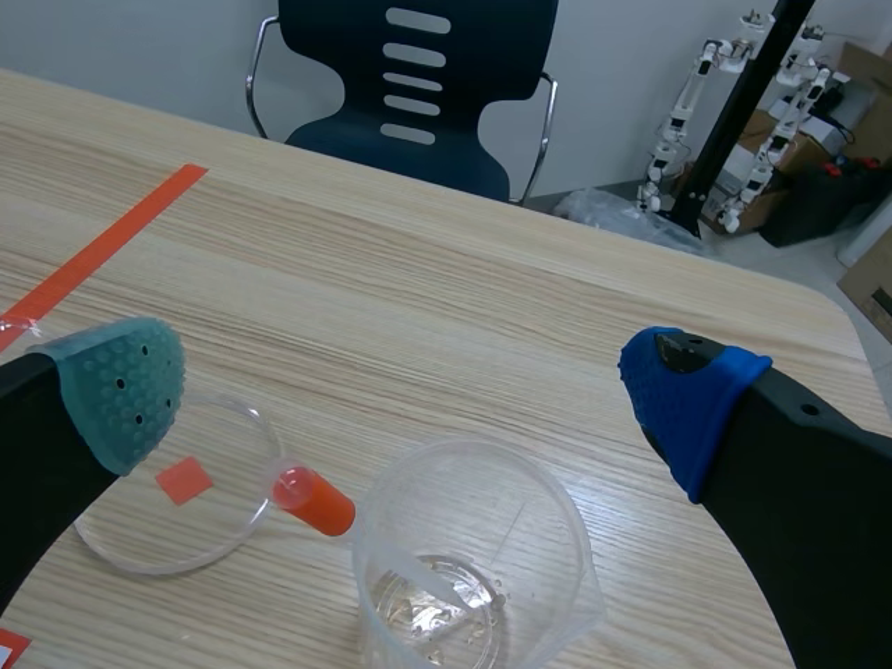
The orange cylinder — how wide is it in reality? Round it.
0.01 m
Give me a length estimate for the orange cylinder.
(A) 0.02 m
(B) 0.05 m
(A)
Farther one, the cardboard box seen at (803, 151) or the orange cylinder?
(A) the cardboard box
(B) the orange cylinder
(A)
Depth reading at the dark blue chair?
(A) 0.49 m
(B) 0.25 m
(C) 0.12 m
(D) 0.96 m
(D)
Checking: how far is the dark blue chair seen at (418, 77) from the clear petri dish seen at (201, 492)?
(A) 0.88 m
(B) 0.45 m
(A)
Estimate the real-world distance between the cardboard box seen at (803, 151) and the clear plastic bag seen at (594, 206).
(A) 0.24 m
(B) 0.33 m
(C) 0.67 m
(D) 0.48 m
(C)
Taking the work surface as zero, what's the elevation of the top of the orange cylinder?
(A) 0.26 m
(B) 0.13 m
(B)
